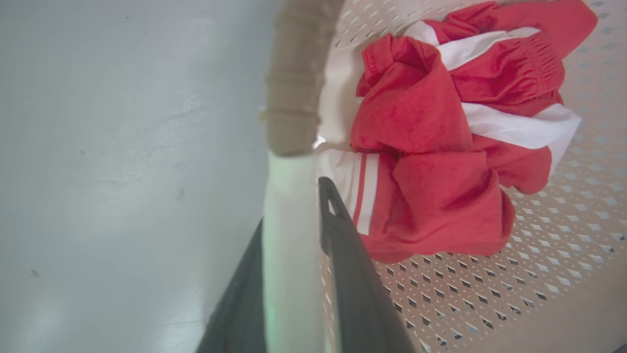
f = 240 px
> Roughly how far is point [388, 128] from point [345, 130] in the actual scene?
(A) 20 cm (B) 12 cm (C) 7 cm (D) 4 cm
(D)
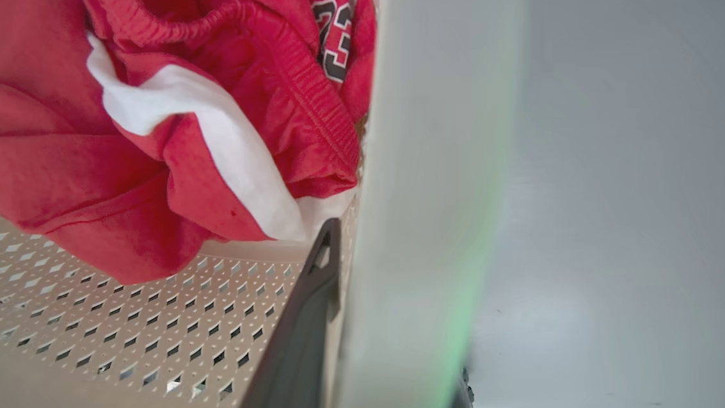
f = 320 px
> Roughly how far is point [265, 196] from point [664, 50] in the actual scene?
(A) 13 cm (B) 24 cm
(B)
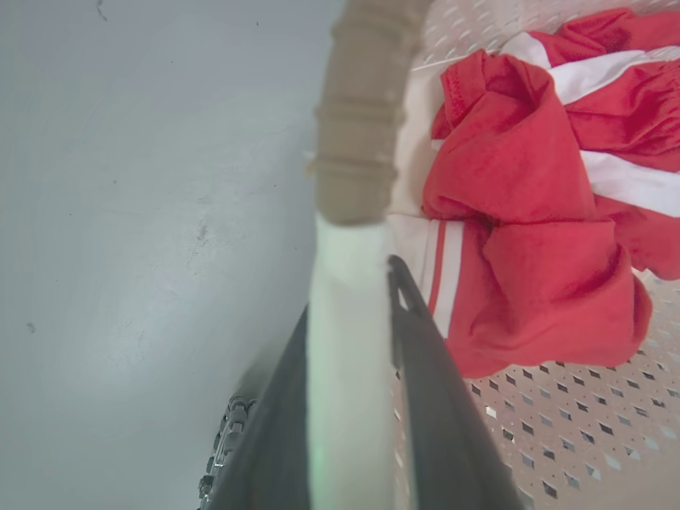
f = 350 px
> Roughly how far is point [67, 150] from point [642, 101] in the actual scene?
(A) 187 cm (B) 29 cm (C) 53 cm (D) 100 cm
(C)
